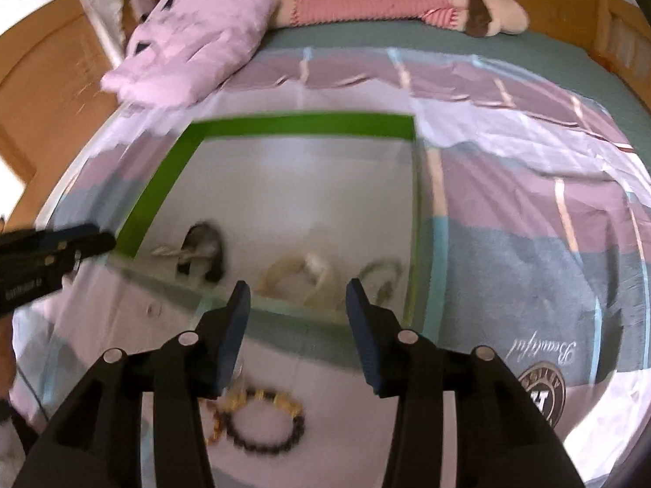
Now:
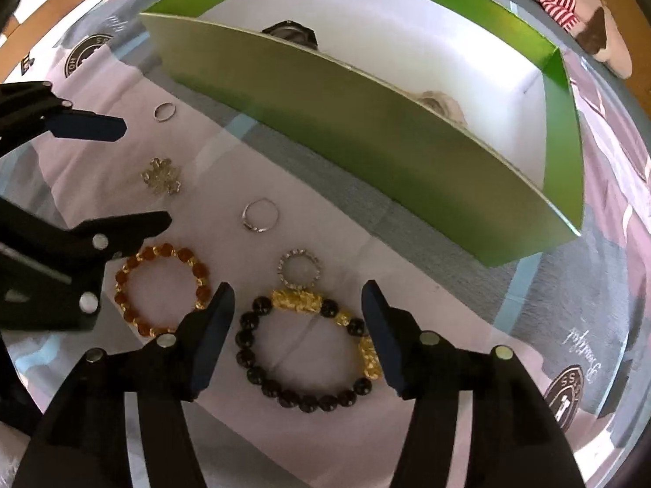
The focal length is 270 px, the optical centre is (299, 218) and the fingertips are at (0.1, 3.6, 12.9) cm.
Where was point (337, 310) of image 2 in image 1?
[275, 397]
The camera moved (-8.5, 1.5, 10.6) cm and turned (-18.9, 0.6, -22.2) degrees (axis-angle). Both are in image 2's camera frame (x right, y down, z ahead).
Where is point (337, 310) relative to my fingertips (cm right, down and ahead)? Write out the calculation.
Match in image 1: (275, 397)
Lens distortion: too large to triangulate
Estimated depth ≈ 12.8 cm
Right of the camera ≈ 1.9 cm
Down from the camera ≈ 4.6 cm
From the fingertips = (right, down, depth) - fingertips = (1.9, 4.6, 12.8) - (0.1, 3.6, 12.9) = (1.8, 1.0, -0.1) cm
Between the fingers? yes
